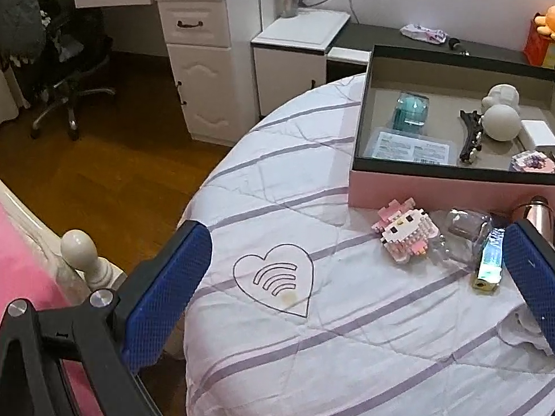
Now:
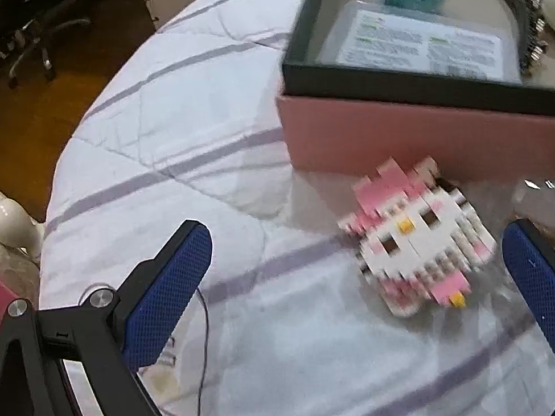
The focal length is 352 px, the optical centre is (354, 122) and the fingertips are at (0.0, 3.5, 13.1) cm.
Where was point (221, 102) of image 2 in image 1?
[308, 173]
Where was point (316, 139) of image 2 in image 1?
[363, 190]
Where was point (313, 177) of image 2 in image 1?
[359, 209]
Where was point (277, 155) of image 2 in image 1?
[341, 199]
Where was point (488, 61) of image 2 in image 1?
[441, 157]
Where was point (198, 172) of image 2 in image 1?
[301, 205]
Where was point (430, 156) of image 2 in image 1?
[411, 197]
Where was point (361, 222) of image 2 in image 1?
[381, 224]
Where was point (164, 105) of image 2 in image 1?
[276, 173]
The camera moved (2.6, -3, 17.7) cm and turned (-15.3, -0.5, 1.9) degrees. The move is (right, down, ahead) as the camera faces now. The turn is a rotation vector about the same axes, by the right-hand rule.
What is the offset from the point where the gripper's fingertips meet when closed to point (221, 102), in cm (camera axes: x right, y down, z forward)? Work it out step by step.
In image 1: (308, 173)
Lens distortion: too large to triangulate
Estimated depth ≈ 17.2 cm
Right of the camera ≈ -6.9 cm
Down from the camera ≈ -1.0 cm
From the fingertips = (right, down, depth) - fingertips = (-6.9, -1.0, 17.2) - (0.0, 3.5, 13.1) = (-6.9, -4.5, 4.1) cm
Between the fingers? no
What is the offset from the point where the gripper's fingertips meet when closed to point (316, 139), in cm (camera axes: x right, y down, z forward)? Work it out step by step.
In image 1: (363, 190)
Lens distortion: small
With the camera's turn undone = (363, 190) rotated by (15.3, 0.5, -1.9) degrees = (367, 95)
Shift in x = 367 - 316 = 51 px
Pixels from centre = 367 - 354 = 13 px
Depth = (focal length × move right - pixels from centre × move ahead) / shift = (352 × 2.6 - 13 × 17.7) / 51 = (915.2 - 230.1) / 51 = 685.1 / 51 = 13.4 cm
Right of the camera = (x - centre x) × depth / focal length = (316 - 354) × 13.4 / 352 = -1.4 cm
Down from the camera = (y - centre y) × depth / focal length = (139 - 122) × 13.4 / 352 = 0.6 cm
From the fingertips = (right, down, depth) - fingertips = (-1.4, 0.6, 13.4) - (0.0, 3.5, 13.1) = (-1.4, -2.9, 0.3) cm
Between the fingers? no
